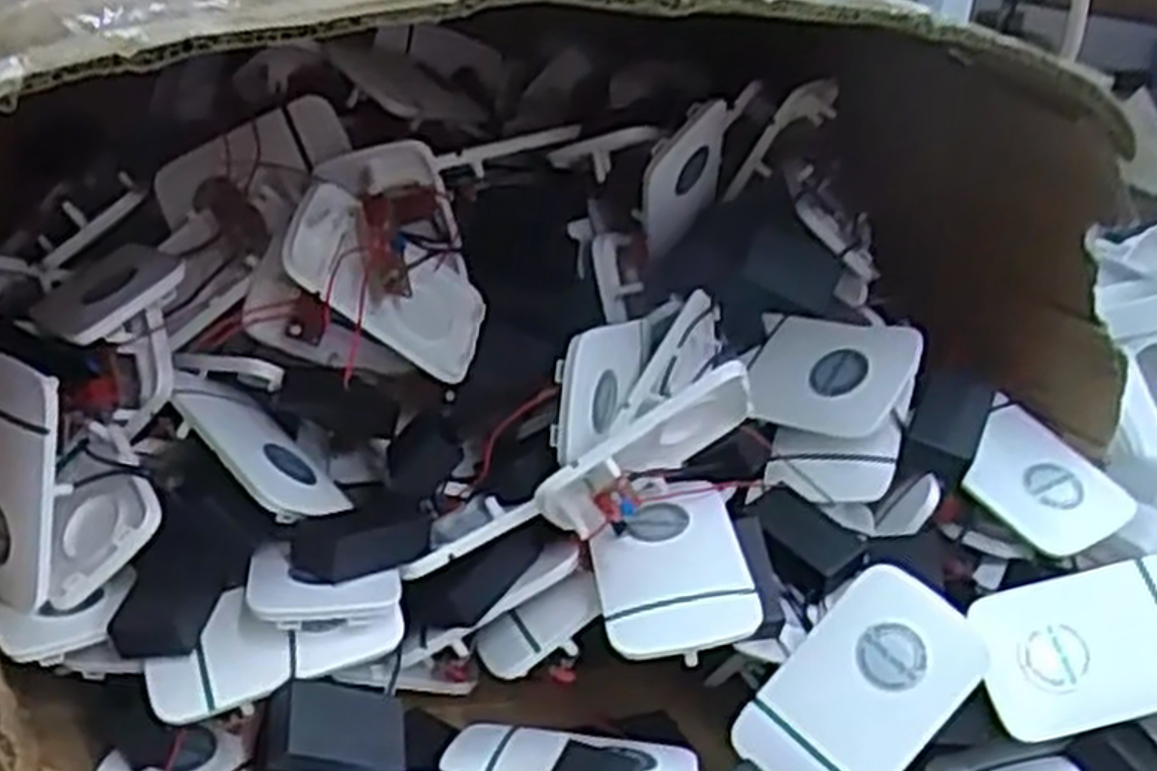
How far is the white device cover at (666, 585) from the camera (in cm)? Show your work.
Endpoints: (641, 503), (695, 658)
True span ~ 6.4 cm
Apparent span = sqrt((695 - 641)**2 + (658 - 503)**2) = 164 px
Focal length ~ 1180 px
Distance = focal length * true span / apparent span = 1180 * 6.4 / 164 = 46.0 cm
